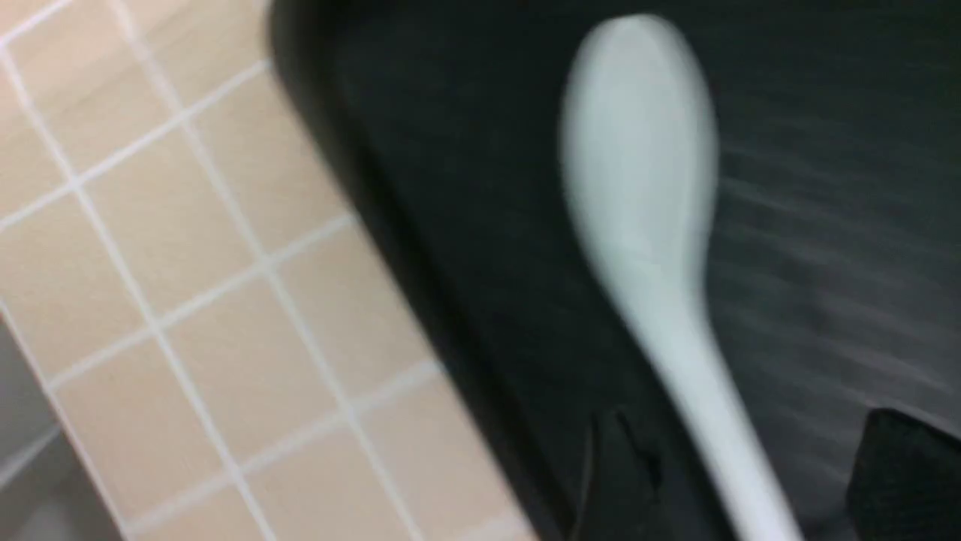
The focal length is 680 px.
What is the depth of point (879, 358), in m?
0.192
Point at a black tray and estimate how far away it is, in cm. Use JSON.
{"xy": [450, 225], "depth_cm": 20.4}
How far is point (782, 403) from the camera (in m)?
0.196
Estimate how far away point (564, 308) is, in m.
0.202
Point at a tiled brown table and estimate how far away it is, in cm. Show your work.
Position in the image: (188, 264)
Endpoints: (42, 383), (357, 224)
Apparent size = sqrt((357 - 42)^2 + (383 - 224)^2) = 353 px
Physical size ≈ 11.4 cm
Distance = focal length * physical size / apparent size = 680 * 11.4 / 353 = 22.0 cm
